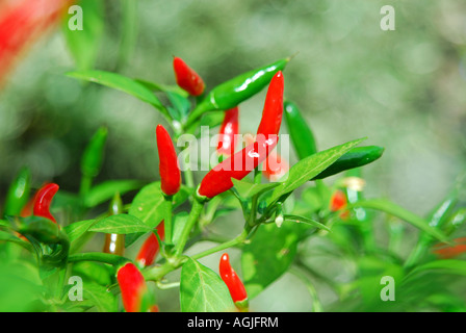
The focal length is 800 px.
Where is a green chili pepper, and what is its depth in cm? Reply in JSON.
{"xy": [237, 90], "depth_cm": 30.8}
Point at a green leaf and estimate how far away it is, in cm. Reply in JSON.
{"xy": [121, 85], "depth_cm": 30.3}
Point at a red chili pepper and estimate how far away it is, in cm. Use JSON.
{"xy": [235, 167], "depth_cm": 27.0}
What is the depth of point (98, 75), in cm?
30.6
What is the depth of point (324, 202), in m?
0.362
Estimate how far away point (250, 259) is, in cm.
33.0
